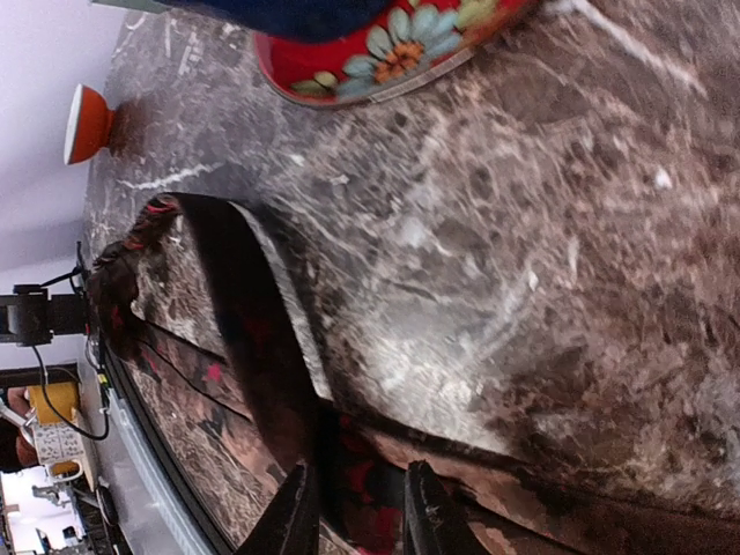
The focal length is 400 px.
**Please tell me the depth of pixel (416, 444) as seen from the camera.**
5.0 in

**Please tell me the depth of pixel (126, 249) as seen from the camera.**
11.3 in

**Please tell me the depth of pixel (198, 282) as seen from the camera.**
9.3 in

**Please tell me the depth of pixel (569, 179) as seen from the camera.**
3.6 in

**Please tell me the depth of pixel (189, 125) as seen from the camera.**
9.8 in

**Please tell me the depth of pixel (512, 524) as seen from the camera.**
3.9 in

**What is the distance between the camera and pixel (661, 80)?**
2.8 in

